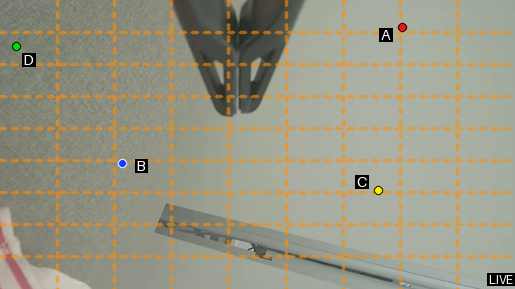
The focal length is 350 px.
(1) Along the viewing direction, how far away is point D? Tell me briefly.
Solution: Depth: 17.1 cm.
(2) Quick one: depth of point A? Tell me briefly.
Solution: 104.3 cm or so.
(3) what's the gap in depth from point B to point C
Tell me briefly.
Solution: 49.1 cm.
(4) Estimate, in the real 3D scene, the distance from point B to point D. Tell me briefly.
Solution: I'd say 13.9 cm.
